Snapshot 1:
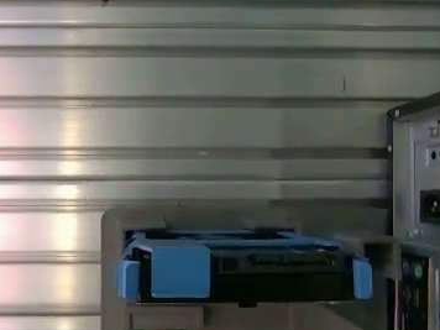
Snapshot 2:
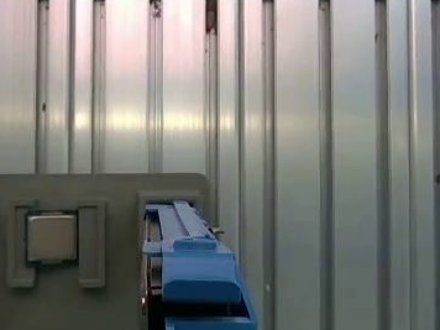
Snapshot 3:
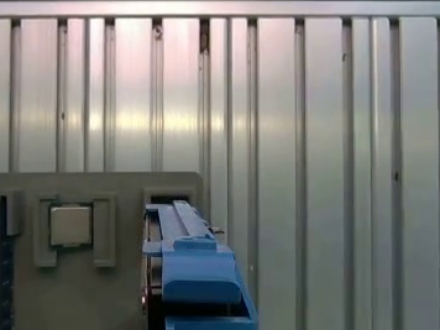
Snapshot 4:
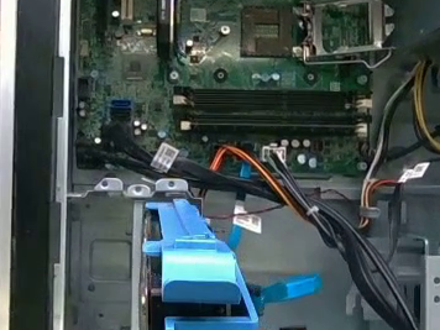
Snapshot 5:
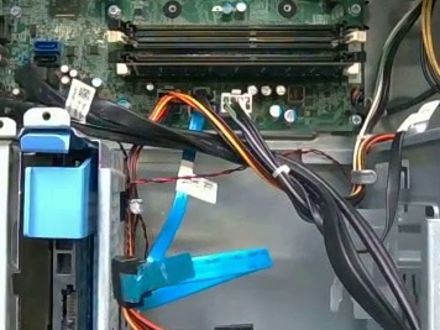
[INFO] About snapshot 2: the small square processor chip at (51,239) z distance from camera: 12.3 inches
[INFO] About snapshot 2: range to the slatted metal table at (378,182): 14.3 inches
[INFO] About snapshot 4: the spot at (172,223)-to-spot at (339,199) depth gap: 10.8 inches
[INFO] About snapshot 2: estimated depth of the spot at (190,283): 4.5 inches
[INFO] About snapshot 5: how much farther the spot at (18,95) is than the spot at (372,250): 2.6 inches
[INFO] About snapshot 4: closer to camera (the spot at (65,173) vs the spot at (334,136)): The spot at (65,173)
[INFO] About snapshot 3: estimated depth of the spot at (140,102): 16.1 inches
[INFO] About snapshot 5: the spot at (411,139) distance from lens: 10.1 inches
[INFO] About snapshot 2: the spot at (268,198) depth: 13.9 inches
